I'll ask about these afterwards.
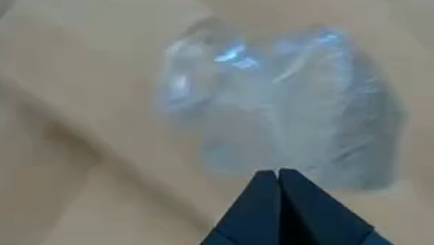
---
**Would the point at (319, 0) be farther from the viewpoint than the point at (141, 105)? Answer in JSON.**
{"value": true}

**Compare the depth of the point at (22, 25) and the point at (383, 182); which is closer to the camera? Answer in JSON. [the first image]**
{"value": "point at (22, 25)"}

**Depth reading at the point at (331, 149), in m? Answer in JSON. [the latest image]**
{"value_m": 0.279}

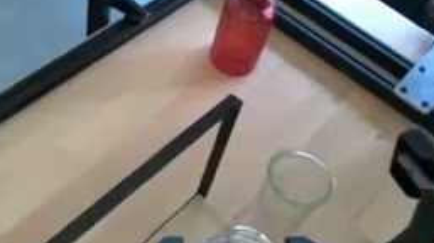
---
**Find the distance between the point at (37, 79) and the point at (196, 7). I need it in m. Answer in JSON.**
{"value_m": 0.250}

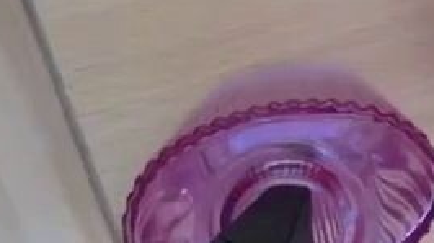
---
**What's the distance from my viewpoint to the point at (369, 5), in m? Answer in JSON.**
{"value_m": 0.163}

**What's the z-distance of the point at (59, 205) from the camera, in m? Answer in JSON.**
{"value_m": 0.234}

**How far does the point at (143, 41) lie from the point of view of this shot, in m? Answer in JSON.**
{"value_m": 0.176}

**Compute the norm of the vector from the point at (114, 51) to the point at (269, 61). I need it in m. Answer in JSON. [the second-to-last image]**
{"value_m": 0.194}

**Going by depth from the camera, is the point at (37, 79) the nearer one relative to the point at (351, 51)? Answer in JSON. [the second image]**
{"value": true}

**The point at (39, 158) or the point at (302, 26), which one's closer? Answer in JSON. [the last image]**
{"value": "point at (302, 26)"}

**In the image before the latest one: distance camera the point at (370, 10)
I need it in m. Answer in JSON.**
{"value_m": 0.792}

